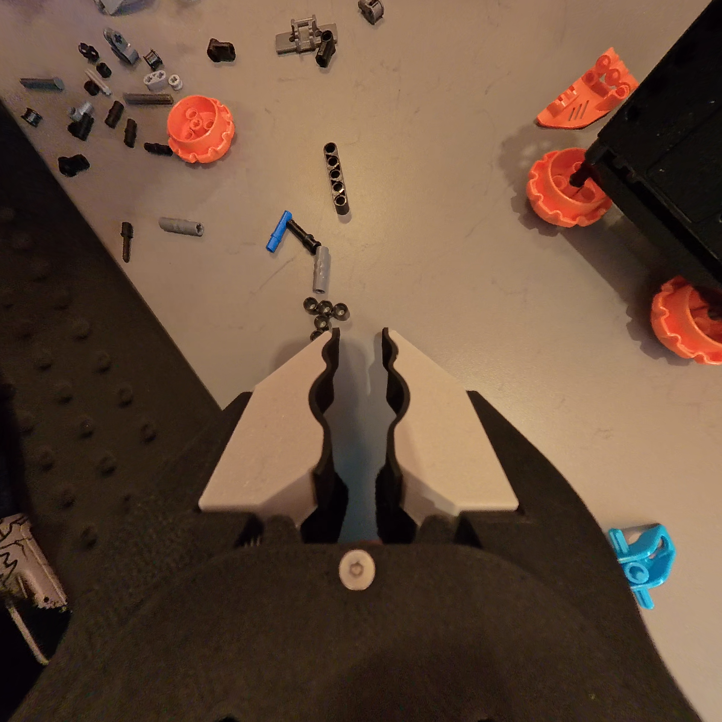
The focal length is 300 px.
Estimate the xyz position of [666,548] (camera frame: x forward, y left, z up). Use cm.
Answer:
(12.5, -12.7, -7.8)

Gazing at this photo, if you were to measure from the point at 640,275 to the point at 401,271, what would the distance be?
11.3 cm

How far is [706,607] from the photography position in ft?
0.403

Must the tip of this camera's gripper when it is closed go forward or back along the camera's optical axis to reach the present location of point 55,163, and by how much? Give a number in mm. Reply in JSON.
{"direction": "forward", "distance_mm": 44}

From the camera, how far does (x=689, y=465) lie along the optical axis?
0.429 feet

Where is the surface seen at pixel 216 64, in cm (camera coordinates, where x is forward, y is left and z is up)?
(19.4, 9.2, 18.9)

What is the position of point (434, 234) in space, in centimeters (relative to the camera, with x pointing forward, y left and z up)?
(16.1, -3.9, 6.7)

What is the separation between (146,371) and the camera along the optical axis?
15.1 centimetres

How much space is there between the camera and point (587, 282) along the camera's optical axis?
147mm

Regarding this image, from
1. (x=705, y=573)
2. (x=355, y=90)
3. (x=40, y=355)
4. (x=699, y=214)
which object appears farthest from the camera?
(x=355, y=90)

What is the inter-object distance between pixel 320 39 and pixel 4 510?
0.992ft

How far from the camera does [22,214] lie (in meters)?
0.171

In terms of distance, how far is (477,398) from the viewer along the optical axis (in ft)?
0.300

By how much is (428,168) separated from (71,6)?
28.9cm

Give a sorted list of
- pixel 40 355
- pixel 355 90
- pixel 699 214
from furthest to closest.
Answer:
pixel 355 90, pixel 40 355, pixel 699 214

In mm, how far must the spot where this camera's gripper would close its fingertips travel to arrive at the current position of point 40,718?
135

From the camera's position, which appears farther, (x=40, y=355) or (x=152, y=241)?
(x=152, y=241)

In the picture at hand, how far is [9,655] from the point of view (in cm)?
11.9

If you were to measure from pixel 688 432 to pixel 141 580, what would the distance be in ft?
0.650

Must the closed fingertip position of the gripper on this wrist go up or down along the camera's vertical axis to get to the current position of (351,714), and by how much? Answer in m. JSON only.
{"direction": "down", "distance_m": 0.058}

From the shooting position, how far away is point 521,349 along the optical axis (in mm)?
147

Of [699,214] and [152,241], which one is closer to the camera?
[699,214]

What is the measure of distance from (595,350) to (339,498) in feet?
0.461

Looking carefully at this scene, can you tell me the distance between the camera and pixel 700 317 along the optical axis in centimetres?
12.6

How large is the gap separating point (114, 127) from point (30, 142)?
0.059 m

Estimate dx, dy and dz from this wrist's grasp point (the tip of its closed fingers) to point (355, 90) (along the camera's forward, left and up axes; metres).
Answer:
(0.026, 0.004, 0.145)

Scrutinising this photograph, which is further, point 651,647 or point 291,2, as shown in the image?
point 291,2
